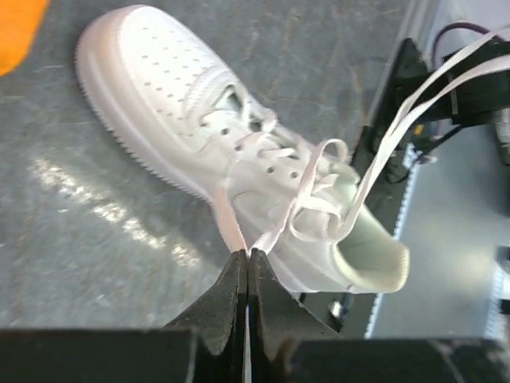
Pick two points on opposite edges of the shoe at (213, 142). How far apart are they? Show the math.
Physical size: about 28.4 cm
Endpoints: (78, 43), (404, 282)
Size in the image = sqrt((404 - 78)^2 + (282 - 43)^2) = 404 px
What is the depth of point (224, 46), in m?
0.351
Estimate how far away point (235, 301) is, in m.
0.098
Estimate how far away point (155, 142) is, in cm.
26.3
